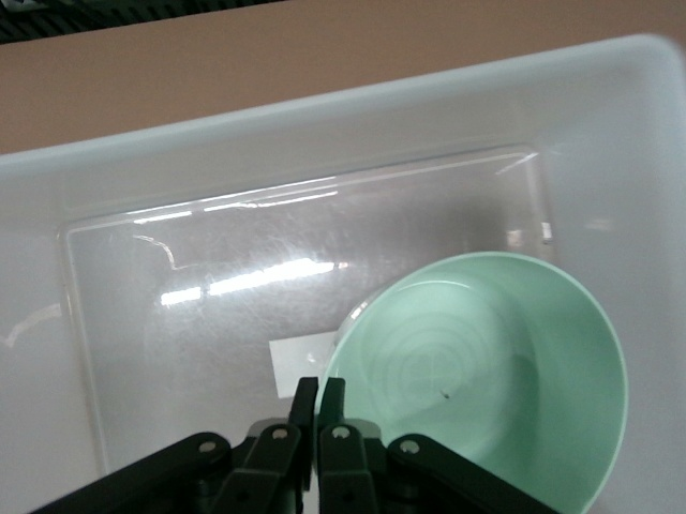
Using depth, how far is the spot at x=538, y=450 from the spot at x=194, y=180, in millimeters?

roughly 203 mm

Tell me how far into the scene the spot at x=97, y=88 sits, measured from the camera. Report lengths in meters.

Its depth is about 0.257 m.

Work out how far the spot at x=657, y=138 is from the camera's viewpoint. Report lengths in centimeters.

15.2 cm or so.

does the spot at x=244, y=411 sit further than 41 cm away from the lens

no

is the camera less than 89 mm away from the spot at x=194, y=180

no

